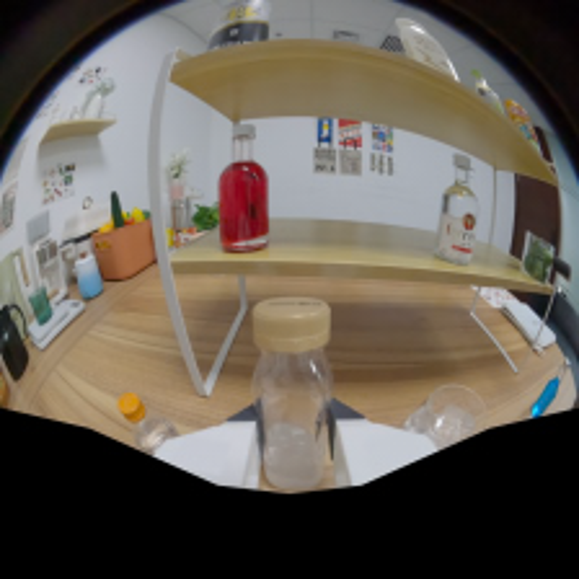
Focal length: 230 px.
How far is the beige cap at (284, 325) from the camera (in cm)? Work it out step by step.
Actual size ≈ 3.1 cm
Edges: (254, 325), (329, 325)
Apparent size = 329 - 254 = 75 px
Distance from the camera = focal length · actual size / apparent size = 230 · 3.1 / 75 = 9.5 cm
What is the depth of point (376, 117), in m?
0.216
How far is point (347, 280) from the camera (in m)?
0.520
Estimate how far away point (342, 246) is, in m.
0.181
